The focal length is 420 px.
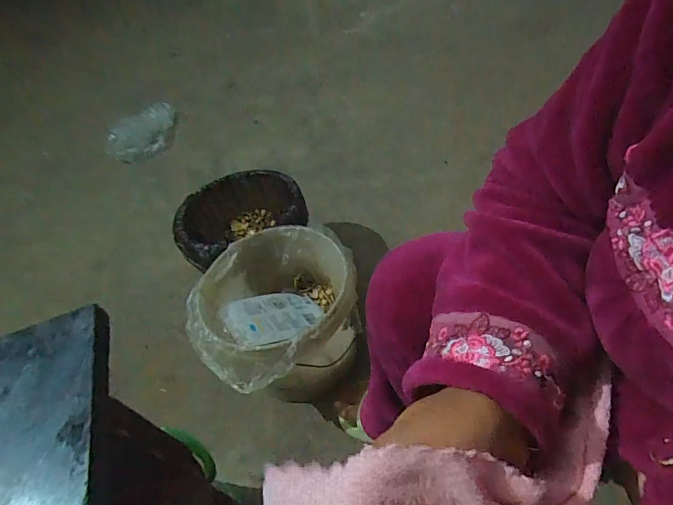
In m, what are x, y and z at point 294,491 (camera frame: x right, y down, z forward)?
(-0.020, 0.119, 0.211)

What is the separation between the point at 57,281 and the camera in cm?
121.0

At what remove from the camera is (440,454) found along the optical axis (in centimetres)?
19.5

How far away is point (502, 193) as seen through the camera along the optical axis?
12.55 inches

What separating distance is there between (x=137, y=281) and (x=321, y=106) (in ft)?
2.778

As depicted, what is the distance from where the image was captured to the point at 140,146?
4.889 feet

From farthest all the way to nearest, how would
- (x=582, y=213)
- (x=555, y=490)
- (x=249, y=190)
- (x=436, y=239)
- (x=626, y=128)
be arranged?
(x=249, y=190) > (x=436, y=239) > (x=582, y=213) > (x=555, y=490) > (x=626, y=128)

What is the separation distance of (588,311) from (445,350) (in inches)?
3.69

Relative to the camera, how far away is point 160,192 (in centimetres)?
133.8

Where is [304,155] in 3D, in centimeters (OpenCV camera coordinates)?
(-9.7, -30.8, 133.8)

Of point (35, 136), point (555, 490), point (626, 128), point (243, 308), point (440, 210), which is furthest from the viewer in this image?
point (35, 136)

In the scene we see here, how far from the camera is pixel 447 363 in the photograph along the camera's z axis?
0.242 m

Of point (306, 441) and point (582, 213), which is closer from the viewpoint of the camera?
point (582, 213)

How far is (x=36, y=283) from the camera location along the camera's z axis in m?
1.214

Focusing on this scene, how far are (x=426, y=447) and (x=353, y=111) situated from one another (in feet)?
4.686

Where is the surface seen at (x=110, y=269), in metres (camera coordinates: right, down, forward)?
(-0.607, 0.046, 1.202)

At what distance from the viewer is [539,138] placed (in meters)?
0.273

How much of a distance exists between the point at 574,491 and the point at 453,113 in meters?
1.501

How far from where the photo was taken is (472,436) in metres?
0.202

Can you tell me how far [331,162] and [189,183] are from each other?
17.86 inches

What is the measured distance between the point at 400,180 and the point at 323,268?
0.515 m

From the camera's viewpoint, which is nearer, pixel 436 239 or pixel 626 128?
pixel 626 128

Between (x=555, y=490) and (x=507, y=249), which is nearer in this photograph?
(x=555, y=490)
